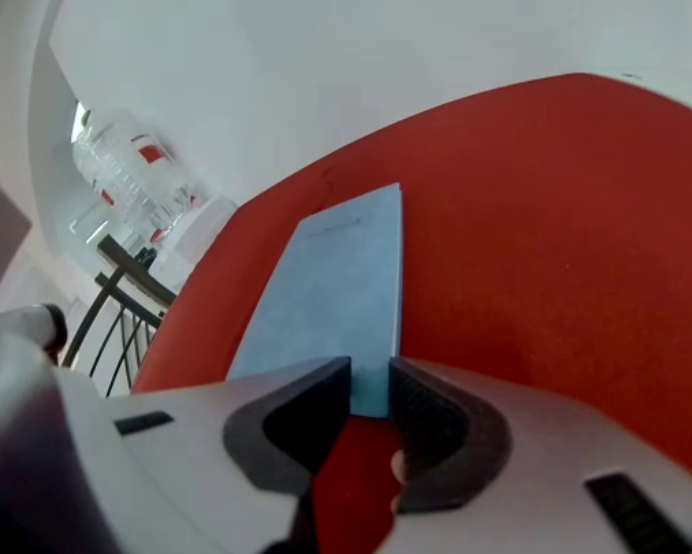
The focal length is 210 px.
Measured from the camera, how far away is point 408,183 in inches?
8.98

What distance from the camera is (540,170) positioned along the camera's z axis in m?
0.132

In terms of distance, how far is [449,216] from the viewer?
0.535ft

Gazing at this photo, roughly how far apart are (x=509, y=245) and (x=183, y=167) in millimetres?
901

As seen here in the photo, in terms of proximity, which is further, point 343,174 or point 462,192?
point 343,174

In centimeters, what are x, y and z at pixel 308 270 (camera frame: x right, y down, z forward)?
(-3.4, -0.6, 18.8)

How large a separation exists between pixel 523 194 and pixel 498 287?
0.099 metres

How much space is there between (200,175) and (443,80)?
810mm

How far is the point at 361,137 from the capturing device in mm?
480

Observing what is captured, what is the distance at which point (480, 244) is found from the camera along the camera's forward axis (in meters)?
0.131

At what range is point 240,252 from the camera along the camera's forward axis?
0.376 meters

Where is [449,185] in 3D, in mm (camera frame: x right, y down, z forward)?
(108, -96, 188)

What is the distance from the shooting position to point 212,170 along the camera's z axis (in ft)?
1.929

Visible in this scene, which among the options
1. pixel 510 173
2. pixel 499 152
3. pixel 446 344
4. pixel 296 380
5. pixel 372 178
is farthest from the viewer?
pixel 372 178

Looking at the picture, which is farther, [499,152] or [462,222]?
[499,152]

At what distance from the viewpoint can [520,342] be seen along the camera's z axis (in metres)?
0.086

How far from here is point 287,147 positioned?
521mm

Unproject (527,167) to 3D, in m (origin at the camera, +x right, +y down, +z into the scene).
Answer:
(0.180, -0.107, 0.144)

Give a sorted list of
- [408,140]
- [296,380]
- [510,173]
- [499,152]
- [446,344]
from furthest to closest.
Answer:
[408,140]
[499,152]
[510,173]
[446,344]
[296,380]

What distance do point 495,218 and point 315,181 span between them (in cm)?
37.1

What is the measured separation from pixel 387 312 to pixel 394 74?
0.548 metres

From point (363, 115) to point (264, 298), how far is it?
50.8cm

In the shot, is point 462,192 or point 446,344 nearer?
point 446,344
